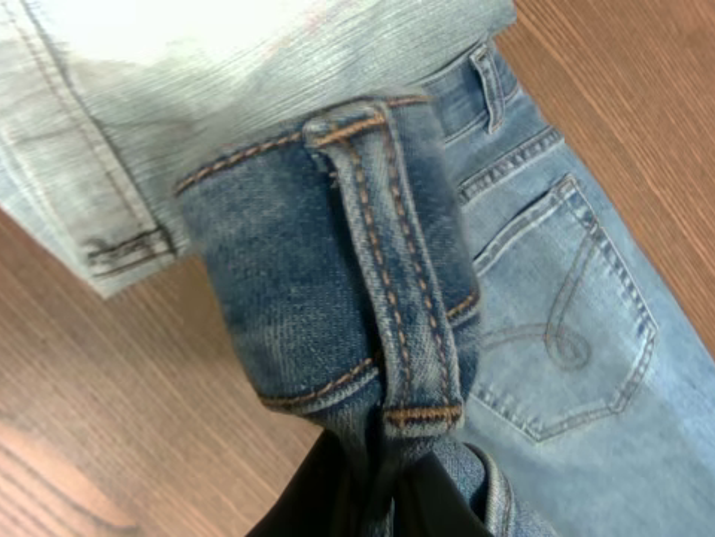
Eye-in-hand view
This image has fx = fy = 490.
point x=161, y=187 distance to camera ... 21.5 centimeters
point x=52, y=291 distance to camera ... 25.7 centimeters
point x=635, y=336 distance to camera ... 31.0 centimeters
